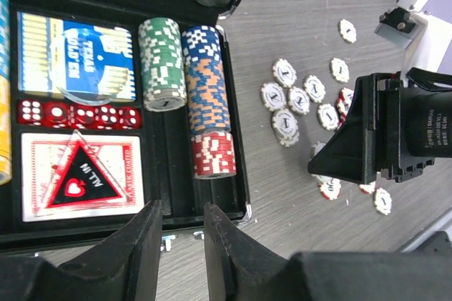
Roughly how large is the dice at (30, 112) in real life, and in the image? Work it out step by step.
Physical size ~ 1.9 cm
Edges: (30, 100), (30, 124)
Size in pixels = 124 - 100 = 24 px
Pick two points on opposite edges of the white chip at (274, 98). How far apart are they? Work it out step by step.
Physical size ~ 3.6 cm
Edges: (268, 82), (278, 109)
Size in pixels = sqrt((278 - 268)**2 + (109 - 82)**2) = 29 px
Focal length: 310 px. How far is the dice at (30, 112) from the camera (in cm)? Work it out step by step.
Depth = focal length * physical size / size in pixels = 310 * 1.9 / 24 = 24.5 cm
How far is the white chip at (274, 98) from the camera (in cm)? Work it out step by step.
Depth = focal length * physical size / size in pixels = 310 * 3.6 / 29 = 38.5 cm
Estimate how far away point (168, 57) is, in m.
0.269
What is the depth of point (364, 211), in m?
0.426
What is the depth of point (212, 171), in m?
0.273
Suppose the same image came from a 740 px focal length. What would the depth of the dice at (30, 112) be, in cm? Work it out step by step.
Depth = focal length * physical size / size in pixels = 740 * 1.9 / 24 = 58.6 cm
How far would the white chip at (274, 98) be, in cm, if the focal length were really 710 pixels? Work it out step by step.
Depth = focal length * physical size / size in pixels = 710 * 3.6 / 29 = 88.1 cm
